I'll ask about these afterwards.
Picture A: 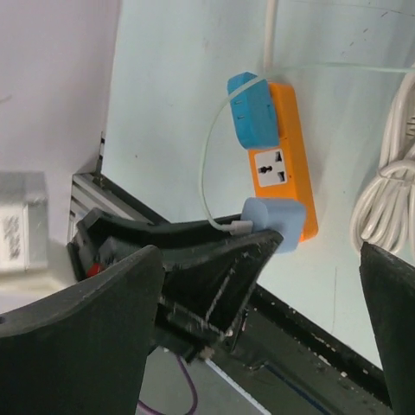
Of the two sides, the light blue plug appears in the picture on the right.
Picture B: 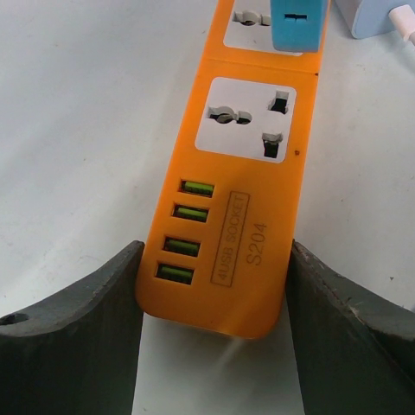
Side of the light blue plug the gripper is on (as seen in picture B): left
